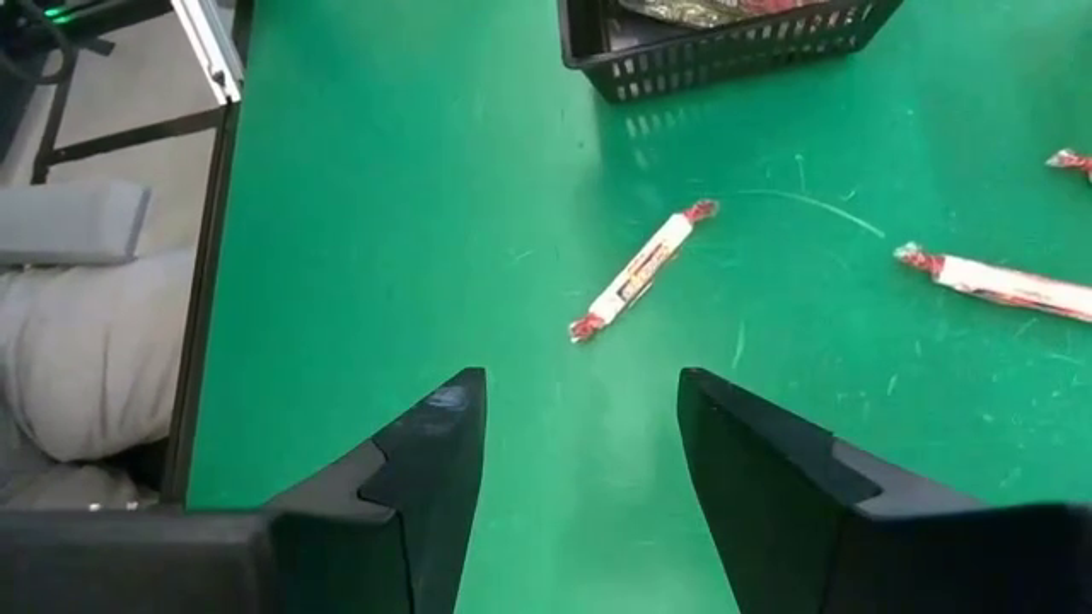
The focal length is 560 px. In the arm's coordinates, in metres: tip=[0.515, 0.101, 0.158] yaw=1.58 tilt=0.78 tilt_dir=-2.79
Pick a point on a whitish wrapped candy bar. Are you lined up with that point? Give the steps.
Whitish wrapped candy bar: at (640, 272)
Spot straight below the gripper: (677, 467)
Error right in the picture ≈ -0.008 m
Error up in the picture ≈ 0.090 m
Picture right, in the arm's axes = (cos(yaw), sin(yaw)) = (cos(1.58), sin(1.58)) = (-0.009, 1.000)
Picture up, in the arm's axes = (-sin(yaw), cos(yaw)) = (-1.000, -0.009)
Move = error right × picture right + error up × picture up = -0.008 × (-0.009, 1.000) + 0.090 × (-1.000, -0.009) = (-0.090, -0.009) m
Goal = tip + move = (0.515, 0.101) + (-0.090, -0.009) = (0.425, 0.092) m
Distance to move = √((-0.090)² + (-0.009)²) = 0.090 m
Lined up (within 0.02 m)? 0.090 ≥ 0.02, so no
